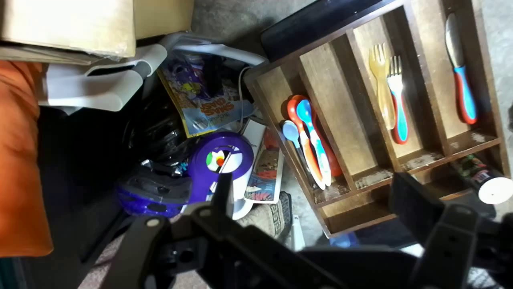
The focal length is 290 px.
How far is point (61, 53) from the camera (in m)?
0.312
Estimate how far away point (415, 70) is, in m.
0.391
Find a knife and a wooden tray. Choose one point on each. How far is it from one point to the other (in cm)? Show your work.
Knife: at (453, 42), depth ≈ 38.9 cm
Wooden tray: at (323, 72), depth ≈ 42.4 cm
Gap across the image ≈ 16.7 cm
Depth gap = 42.4 - 38.9 = 3.5 cm
Straight-line distance = √(gap across the image² + depth gap²) = √(16.7² + 3.5²) = 17.1 cm
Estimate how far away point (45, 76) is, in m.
0.426
